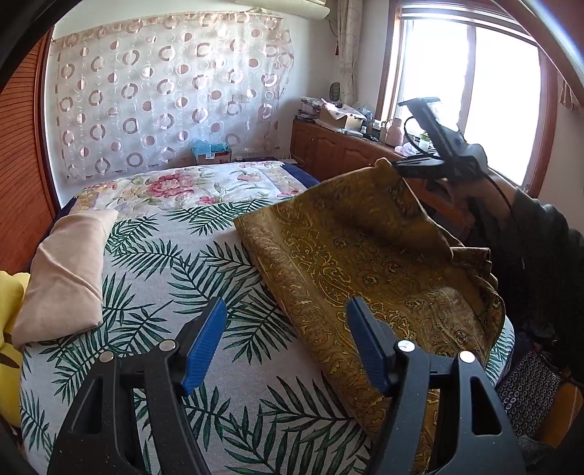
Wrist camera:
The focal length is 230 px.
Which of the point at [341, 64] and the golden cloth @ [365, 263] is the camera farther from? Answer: the point at [341, 64]
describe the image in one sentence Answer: A bedroom seen from a gripper camera, with a brown-gold cloth being held up by another gripper over a bed with leaf-print bedding, near a bright window.
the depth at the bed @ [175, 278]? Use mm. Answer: ~238mm
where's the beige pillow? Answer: It's on the left side of the bed, on top of the leaf-print sheet.
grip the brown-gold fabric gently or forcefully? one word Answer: Gently
